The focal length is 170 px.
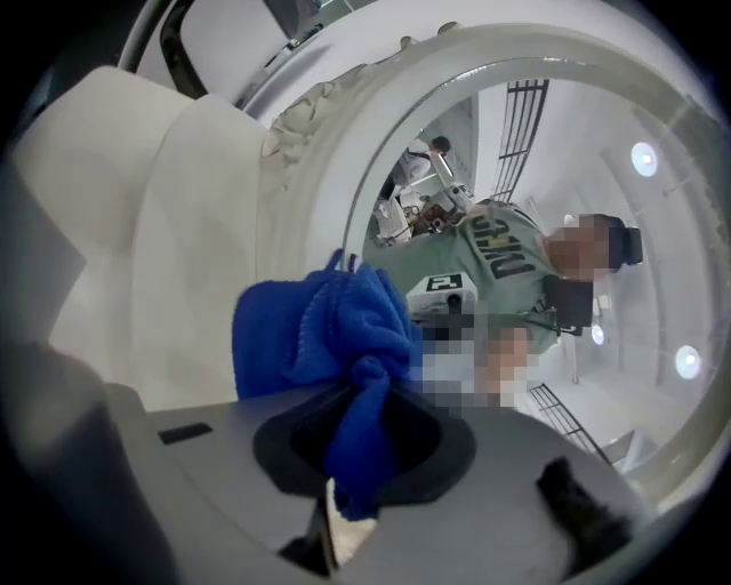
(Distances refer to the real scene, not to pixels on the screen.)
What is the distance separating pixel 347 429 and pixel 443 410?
0.048 meters

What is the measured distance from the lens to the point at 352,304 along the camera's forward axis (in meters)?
0.101

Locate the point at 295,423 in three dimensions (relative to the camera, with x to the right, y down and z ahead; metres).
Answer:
(-0.028, 0.049, 0.053)

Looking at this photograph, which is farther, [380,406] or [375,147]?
[375,147]

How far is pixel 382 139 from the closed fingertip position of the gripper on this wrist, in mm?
194

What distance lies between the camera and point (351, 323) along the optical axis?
96 millimetres

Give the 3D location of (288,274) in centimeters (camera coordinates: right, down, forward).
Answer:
(-6.8, -1.5, 13.9)

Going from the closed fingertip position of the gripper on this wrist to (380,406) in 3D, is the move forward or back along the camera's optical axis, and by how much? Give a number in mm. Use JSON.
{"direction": "back", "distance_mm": 26}

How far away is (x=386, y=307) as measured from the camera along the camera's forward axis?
0.102 meters

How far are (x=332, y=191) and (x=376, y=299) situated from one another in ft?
0.322

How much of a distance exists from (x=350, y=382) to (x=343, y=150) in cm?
17.0

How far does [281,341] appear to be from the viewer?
0.098m

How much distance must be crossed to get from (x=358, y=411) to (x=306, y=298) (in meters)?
0.071

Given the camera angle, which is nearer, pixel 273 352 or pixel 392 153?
pixel 273 352

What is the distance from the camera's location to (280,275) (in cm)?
14.3

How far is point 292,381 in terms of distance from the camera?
0.088 metres

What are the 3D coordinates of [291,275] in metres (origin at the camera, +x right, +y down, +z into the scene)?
(-0.065, -0.014, 0.138)

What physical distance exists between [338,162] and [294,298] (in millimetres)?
114

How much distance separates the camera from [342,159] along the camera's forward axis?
0.122 meters

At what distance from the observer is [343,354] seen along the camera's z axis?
0.318ft

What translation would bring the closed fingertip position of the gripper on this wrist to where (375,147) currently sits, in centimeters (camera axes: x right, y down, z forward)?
(1.3, -18.3, 2.2)

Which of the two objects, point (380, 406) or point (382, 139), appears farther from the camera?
point (382, 139)

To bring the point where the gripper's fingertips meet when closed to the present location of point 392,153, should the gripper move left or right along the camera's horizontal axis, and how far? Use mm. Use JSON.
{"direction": "right", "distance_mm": 29}

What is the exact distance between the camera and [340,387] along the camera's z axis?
84 mm
